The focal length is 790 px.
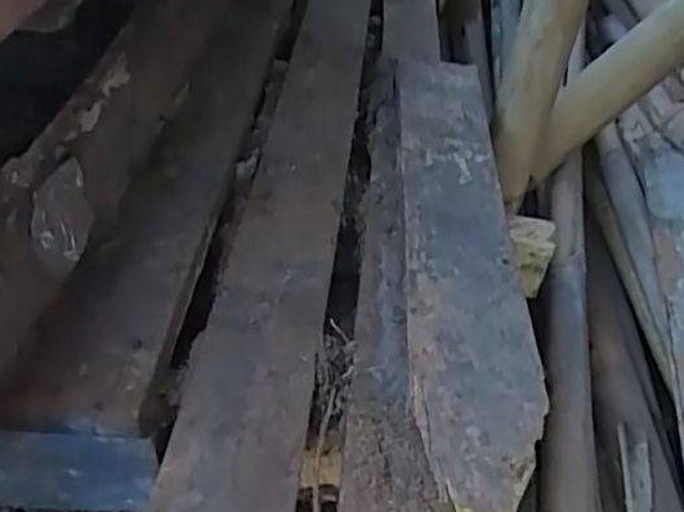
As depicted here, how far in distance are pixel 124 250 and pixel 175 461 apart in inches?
7.34

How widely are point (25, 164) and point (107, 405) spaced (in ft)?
0.524

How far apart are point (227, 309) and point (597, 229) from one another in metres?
0.599

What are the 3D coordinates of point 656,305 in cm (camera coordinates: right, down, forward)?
(33.3, 5.3, 84.0)

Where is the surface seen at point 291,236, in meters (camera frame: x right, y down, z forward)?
(-0.040, -0.016, 0.629)

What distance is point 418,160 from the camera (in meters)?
0.711

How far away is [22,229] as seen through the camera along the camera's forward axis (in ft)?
1.533

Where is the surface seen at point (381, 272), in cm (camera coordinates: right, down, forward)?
(3.0, 1.2, 59.7)

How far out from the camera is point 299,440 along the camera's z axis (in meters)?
0.465

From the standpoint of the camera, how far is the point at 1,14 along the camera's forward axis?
47.4cm

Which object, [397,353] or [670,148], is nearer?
[397,353]

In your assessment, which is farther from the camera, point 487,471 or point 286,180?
point 286,180

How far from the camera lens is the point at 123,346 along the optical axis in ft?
1.649

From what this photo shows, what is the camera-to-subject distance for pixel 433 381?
0.492 metres

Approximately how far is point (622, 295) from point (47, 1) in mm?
747

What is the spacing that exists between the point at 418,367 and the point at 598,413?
15.83 inches

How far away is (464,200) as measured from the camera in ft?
2.158

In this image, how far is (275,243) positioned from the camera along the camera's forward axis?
62.2cm

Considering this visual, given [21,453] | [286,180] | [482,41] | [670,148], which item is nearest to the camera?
[21,453]

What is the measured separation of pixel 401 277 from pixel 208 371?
0.165 m

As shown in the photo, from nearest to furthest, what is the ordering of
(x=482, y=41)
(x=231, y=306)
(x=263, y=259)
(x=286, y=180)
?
(x=231, y=306), (x=263, y=259), (x=286, y=180), (x=482, y=41)

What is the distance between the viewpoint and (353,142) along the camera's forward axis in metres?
0.745

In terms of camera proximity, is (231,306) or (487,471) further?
(231,306)
